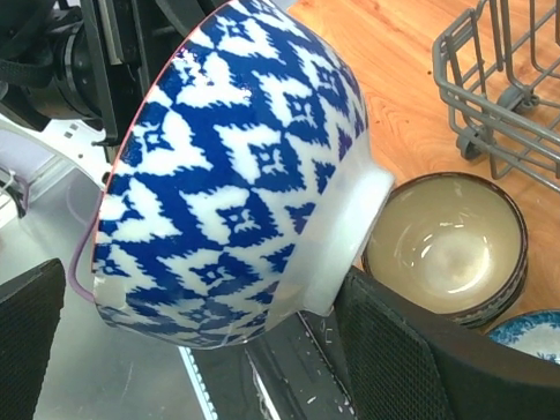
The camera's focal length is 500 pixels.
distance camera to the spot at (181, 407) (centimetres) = 49.0
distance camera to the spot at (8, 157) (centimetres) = 74.0
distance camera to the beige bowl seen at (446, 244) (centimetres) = 42.0
